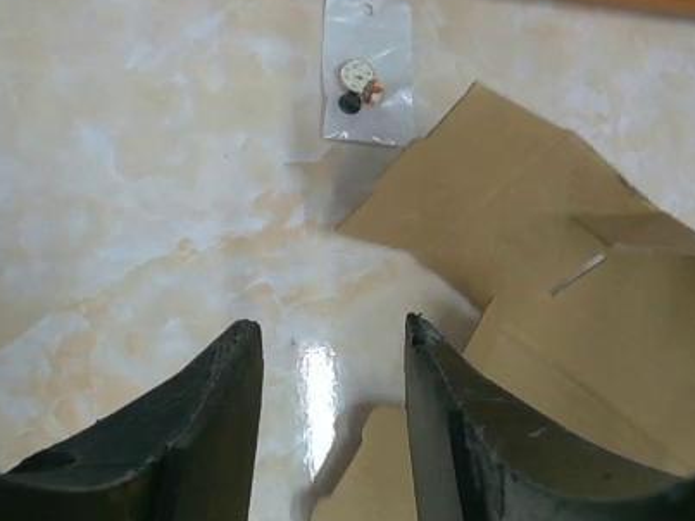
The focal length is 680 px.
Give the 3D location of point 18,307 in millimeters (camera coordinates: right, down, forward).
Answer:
(-120, 17, 241)

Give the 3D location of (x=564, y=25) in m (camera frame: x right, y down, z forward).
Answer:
(0.121, -0.132, 0.376)

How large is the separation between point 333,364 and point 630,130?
8.91 inches

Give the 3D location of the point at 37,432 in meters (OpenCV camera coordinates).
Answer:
(-0.111, 0.061, 0.237)

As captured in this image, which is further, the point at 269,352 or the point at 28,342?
the point at 269,352

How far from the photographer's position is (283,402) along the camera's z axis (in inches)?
10.92

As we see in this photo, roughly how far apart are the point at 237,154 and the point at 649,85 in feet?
0.845

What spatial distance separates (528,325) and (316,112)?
13.9 centimetres

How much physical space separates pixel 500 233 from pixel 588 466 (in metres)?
0.221

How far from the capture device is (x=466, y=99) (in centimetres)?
23.9

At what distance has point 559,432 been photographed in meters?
0.088

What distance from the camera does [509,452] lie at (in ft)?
0.255

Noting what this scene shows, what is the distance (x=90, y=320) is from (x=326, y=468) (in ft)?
0.370

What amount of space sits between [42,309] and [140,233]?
46 mm

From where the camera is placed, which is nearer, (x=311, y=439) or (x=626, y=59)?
(x=311, y=439)

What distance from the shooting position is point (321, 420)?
283 millimetres

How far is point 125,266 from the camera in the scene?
0.848ft

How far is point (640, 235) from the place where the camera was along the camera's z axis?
25.0 cm

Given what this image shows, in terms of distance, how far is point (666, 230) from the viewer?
0.246 m

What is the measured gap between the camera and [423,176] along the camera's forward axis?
265 millimetres

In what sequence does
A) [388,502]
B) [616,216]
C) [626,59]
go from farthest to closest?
[626,59] → [388,502] → [616,216]

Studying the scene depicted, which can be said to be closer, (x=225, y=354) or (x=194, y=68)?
(x=225, y=354)

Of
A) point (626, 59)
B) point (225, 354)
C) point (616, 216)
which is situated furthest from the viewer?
point (626, 59)
